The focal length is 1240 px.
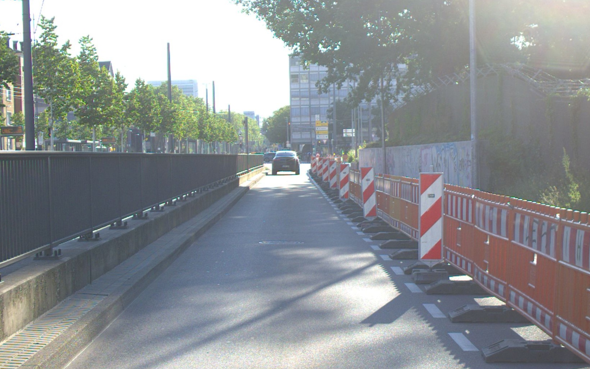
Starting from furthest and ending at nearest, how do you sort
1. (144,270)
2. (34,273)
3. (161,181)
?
(161,181), (144,270), (34,273)

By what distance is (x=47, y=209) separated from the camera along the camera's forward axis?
440 inches

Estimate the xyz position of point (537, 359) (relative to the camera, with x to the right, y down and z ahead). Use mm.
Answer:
(1761, 1264, 9020)

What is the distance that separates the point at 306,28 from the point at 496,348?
179 feet

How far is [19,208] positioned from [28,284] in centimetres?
67

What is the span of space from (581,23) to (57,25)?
3382 cm

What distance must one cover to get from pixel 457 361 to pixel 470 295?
4.11 metres

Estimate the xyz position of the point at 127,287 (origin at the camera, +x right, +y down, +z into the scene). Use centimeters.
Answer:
(-175, 107, 1296)

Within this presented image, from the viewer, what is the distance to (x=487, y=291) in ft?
44.0

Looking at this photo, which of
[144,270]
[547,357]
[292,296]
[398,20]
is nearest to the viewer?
[547,357]

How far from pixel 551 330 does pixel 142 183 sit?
9361 millimetres

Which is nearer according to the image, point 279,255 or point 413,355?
point 413,355

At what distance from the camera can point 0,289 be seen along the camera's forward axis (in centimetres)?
911

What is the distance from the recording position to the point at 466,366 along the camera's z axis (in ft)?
30.1

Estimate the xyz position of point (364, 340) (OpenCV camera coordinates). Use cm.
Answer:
(59, 131, 1047)

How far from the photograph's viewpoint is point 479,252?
552 inches

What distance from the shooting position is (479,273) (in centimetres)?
1371

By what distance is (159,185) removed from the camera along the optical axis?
20.5 meters

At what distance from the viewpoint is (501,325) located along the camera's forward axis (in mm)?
11153

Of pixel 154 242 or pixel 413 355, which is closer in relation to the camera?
pixel 413 355

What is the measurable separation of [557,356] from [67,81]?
130 feet

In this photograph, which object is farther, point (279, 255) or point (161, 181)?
point (161, 181)

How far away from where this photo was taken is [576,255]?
891cm
